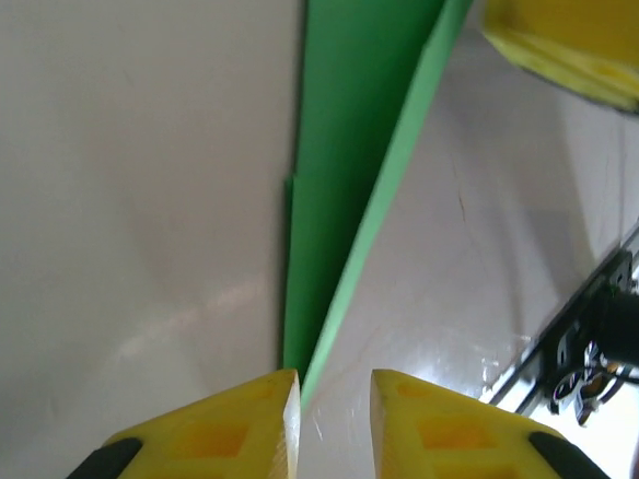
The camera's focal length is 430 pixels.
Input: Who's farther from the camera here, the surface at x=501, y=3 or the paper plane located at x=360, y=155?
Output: the paper plane located at x=360, y=155
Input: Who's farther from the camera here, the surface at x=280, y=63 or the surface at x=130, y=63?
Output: the surface at x=280, y=63
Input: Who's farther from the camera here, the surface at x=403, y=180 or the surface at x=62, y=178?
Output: the surface at x=403, y=180
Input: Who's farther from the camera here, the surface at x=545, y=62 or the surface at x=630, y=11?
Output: the surface at x=545, y=62
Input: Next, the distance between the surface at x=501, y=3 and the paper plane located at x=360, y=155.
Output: 6.6 cm
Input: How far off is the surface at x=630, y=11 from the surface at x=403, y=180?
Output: 9.8 cm
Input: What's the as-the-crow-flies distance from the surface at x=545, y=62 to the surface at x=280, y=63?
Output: 8.0 cm
